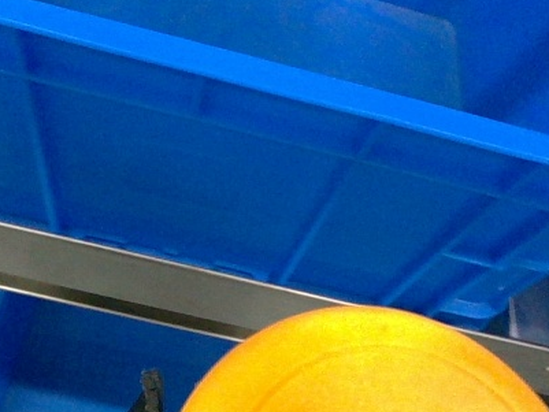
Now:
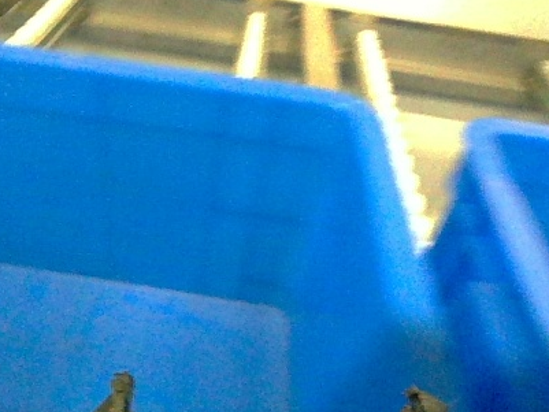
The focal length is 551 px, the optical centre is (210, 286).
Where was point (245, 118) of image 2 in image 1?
out of view
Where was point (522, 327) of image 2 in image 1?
out of view
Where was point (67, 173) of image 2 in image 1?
out of view
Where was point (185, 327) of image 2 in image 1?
[386, 26]
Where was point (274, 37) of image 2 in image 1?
out of view
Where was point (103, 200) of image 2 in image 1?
out of view
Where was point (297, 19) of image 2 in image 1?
out of view
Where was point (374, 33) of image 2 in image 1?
out of view
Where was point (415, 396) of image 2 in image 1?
on the gripper
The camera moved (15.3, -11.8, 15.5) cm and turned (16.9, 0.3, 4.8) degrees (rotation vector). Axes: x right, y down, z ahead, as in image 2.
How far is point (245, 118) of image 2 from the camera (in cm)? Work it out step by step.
Same point in image 1: out of view, so can't triangulate
Depth ≈ 28.4 cm
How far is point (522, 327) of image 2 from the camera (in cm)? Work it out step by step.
Same point in image 1: out of view, so can't triangulate
Depth ≈ 19.8 cm
